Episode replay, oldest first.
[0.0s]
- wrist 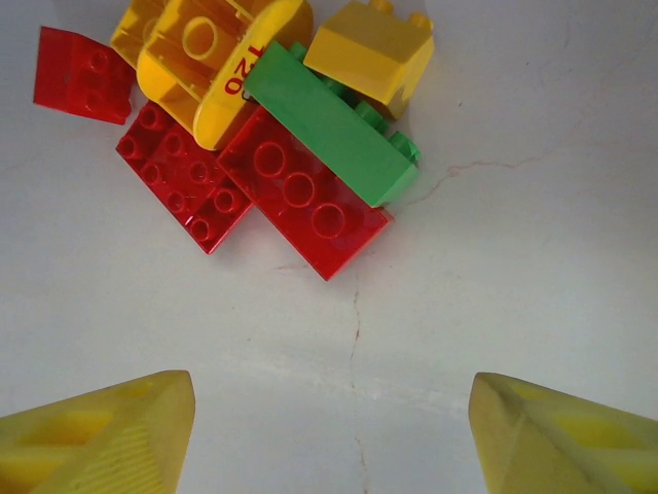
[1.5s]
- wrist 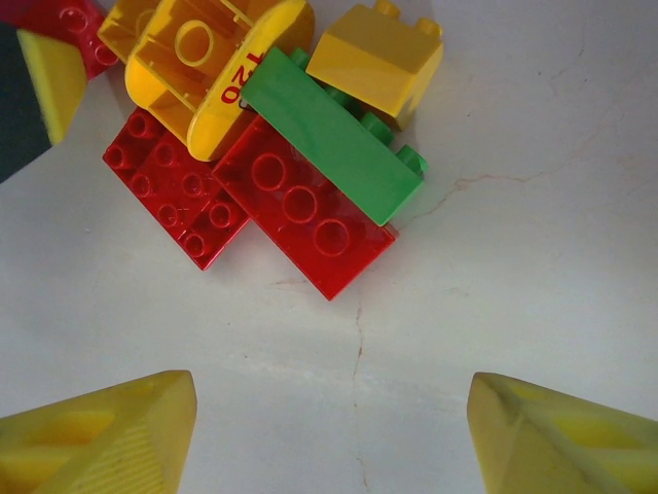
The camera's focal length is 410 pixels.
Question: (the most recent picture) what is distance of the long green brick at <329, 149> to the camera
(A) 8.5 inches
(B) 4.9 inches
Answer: B

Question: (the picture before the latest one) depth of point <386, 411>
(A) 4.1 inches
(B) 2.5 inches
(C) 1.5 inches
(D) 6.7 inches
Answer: D

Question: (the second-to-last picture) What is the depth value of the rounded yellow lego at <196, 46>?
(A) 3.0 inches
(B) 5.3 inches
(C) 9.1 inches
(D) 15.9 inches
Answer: B

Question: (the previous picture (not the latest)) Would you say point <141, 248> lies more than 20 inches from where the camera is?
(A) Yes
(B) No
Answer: B

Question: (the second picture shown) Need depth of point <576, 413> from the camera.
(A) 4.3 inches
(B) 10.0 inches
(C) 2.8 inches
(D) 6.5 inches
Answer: C

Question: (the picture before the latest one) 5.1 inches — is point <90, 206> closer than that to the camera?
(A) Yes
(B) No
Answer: B

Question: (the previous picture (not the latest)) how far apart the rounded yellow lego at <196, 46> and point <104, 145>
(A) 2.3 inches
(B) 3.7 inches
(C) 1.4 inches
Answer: B

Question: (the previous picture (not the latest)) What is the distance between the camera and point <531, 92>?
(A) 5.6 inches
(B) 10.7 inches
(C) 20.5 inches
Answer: A

